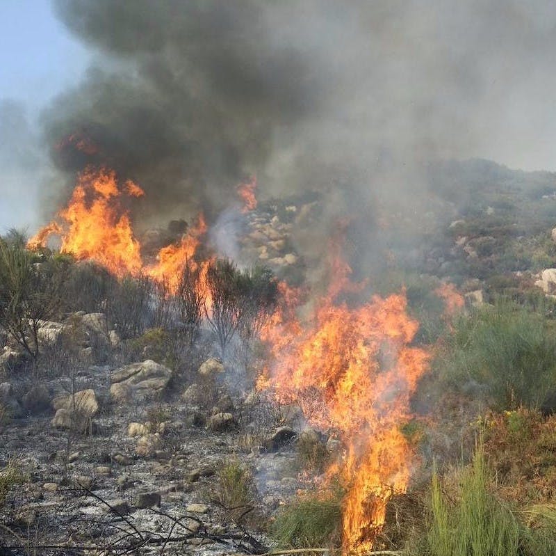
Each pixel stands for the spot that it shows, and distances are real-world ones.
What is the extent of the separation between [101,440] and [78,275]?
28.0ft

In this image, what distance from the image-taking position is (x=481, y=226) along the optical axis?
2717cm

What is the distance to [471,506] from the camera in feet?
8.31

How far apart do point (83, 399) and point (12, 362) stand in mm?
2910

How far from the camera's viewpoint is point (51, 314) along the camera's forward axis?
11.1m

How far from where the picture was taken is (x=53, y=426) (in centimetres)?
753

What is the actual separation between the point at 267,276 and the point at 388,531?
12.0 metres

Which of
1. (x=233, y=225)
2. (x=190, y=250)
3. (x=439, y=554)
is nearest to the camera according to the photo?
(x=439, y=554)

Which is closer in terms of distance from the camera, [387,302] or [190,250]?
[387,302]

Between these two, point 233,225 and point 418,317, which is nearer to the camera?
point 418,317

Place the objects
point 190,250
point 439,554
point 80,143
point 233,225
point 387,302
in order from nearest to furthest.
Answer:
point 439,554, point 387,302, point 190,250, point 80,143, point 233,225

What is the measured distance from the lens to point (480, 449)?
249 cm

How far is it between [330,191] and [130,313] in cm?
2039

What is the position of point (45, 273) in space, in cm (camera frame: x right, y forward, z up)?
(-594, 1249, 12)

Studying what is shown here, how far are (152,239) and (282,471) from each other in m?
15.7

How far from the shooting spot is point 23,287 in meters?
9.93

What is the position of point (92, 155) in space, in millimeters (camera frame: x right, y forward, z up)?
(-7987, 21000, 5255)

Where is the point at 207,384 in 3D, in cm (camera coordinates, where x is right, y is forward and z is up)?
(-137, 952, -207)

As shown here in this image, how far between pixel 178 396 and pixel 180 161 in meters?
16.1

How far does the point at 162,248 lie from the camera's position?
18.4m

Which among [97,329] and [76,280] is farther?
[76,280]

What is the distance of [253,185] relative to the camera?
25891mm

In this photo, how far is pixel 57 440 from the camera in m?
6.98
